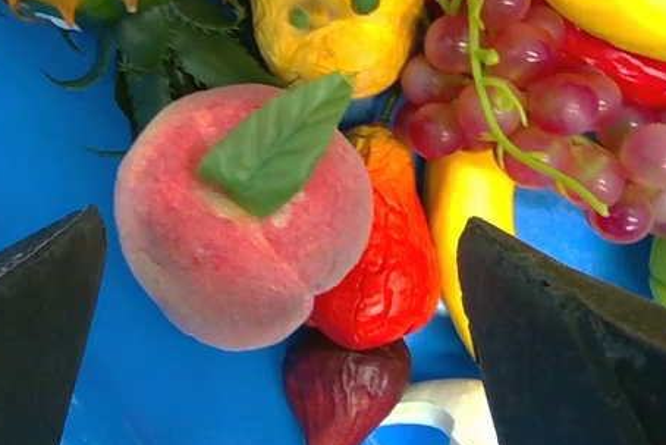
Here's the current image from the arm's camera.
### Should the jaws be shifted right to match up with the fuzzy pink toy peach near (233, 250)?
No

